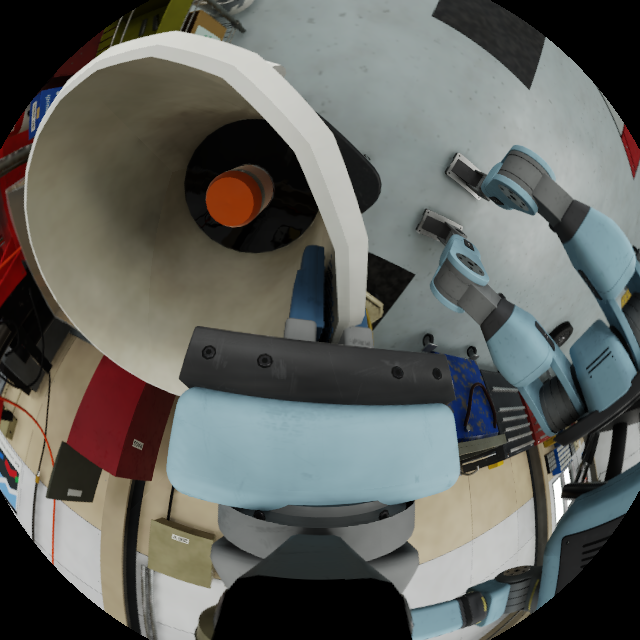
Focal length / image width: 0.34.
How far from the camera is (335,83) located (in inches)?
18.04

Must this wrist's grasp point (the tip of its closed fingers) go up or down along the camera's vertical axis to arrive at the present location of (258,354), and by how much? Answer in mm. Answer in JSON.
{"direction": "down", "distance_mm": 39}

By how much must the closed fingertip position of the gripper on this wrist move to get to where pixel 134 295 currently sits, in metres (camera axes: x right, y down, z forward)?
(-0.195, 0.003, 0.041)

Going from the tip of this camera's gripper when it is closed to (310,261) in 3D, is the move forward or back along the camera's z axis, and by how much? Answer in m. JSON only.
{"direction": "back", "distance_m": 0.026}

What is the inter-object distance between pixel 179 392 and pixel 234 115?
27.7 cm

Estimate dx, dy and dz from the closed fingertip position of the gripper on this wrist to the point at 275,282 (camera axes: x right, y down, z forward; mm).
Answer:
(-52, -14, 113)

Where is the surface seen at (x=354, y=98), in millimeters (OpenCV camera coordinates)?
(128, -820, 502)

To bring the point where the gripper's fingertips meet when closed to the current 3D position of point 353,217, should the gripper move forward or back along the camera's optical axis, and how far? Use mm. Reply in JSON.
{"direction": "back", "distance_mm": 74}

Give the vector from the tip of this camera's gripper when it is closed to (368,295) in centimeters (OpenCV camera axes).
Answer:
(23.2, -8.9, 90.1)

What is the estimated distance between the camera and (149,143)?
0.340ft

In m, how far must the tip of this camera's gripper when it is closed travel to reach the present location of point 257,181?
0.146

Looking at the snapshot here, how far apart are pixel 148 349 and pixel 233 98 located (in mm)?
220

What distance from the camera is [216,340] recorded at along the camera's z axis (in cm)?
6.3

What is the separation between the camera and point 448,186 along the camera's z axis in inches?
28.28

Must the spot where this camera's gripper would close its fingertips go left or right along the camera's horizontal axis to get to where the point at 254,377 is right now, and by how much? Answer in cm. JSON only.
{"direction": "left", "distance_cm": 2.0}

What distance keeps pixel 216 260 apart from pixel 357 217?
0.888 feet

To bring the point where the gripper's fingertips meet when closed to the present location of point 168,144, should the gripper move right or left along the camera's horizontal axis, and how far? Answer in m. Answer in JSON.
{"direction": "left", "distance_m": 0.152}

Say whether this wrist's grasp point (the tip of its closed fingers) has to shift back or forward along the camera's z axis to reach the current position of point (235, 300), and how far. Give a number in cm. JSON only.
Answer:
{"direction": "forward", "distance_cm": 11.0}

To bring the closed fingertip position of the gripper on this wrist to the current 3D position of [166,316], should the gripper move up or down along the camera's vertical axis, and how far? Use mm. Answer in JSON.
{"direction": "down", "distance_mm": 25}

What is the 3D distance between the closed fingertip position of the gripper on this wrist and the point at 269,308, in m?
0.102
